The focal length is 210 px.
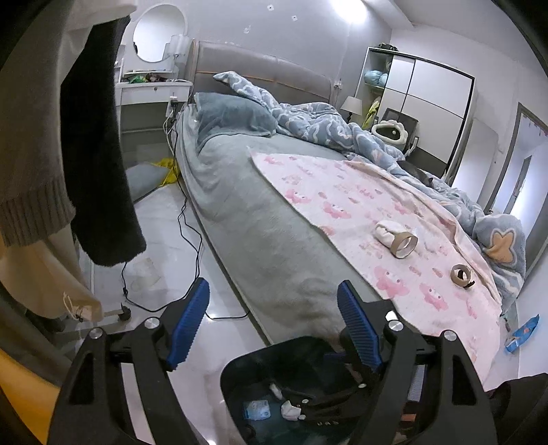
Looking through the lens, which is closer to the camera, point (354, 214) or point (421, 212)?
point (354, 214)

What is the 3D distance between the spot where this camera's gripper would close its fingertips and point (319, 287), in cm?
24.4

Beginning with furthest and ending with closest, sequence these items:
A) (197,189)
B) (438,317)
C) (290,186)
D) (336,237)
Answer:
1. (197,189)
2. (290,186)
3. (336,237)
4. (438,317)

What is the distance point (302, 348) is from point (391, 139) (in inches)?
86.67

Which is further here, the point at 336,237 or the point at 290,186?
the point at 290,186

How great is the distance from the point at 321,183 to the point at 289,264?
0.256 m

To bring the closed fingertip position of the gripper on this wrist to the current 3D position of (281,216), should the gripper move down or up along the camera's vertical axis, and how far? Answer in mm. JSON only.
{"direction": "up", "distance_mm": 57}

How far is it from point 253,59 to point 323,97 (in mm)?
881

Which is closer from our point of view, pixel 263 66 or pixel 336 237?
pixel 336 237

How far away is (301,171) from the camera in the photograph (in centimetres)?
59.5

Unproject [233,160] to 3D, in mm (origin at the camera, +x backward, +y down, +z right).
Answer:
(-653, -214, -128)

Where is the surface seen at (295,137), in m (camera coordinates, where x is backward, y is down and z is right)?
(-1.105, -0.501, 0.127)

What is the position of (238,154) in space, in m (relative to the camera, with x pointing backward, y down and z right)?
(-0.653, -0.236, -0.109)

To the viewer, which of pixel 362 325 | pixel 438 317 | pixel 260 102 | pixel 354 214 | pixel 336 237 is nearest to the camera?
pixel 362 325

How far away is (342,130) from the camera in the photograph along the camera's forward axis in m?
0.976

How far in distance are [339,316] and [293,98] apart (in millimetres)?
1928

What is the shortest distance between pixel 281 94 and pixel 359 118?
1402 mm

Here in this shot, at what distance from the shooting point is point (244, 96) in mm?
1090

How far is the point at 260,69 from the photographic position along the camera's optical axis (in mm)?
1411

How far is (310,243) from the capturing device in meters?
0.388

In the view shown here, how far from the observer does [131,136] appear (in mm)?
1251

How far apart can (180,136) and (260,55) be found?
3.493 feet

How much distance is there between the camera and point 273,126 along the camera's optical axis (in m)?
1.009

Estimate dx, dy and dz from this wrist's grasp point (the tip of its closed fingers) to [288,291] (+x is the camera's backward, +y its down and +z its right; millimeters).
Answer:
(-277, 95, 33)

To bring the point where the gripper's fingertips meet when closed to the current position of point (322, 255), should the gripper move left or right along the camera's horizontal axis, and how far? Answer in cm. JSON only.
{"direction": "right", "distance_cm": 8.9}

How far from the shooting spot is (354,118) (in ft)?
7.837

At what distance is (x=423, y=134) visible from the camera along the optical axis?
1721 millimetres
